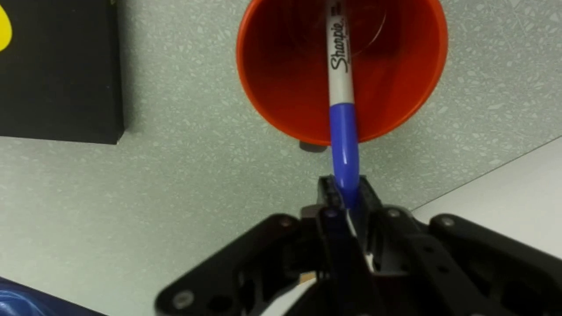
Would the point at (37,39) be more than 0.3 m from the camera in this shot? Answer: No
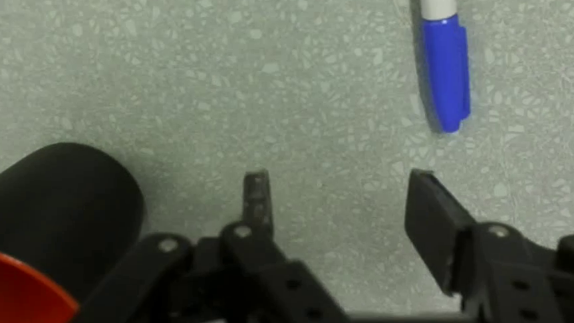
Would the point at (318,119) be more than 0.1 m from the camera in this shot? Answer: Yes
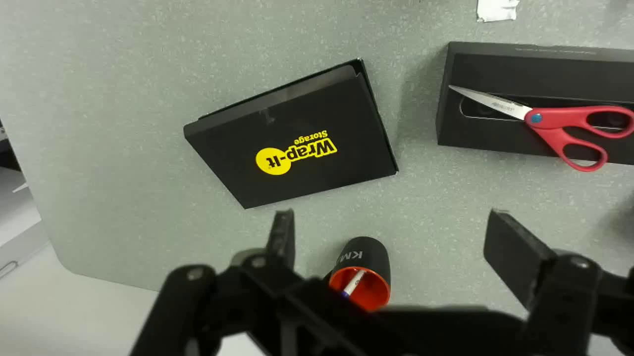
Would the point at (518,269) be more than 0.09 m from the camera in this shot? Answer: Yes
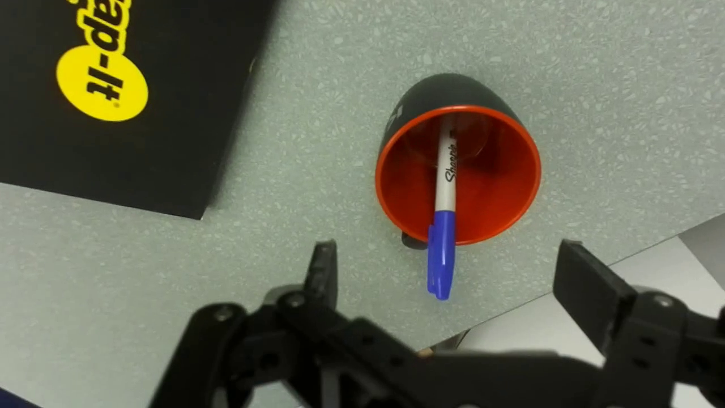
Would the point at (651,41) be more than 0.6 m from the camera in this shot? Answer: No
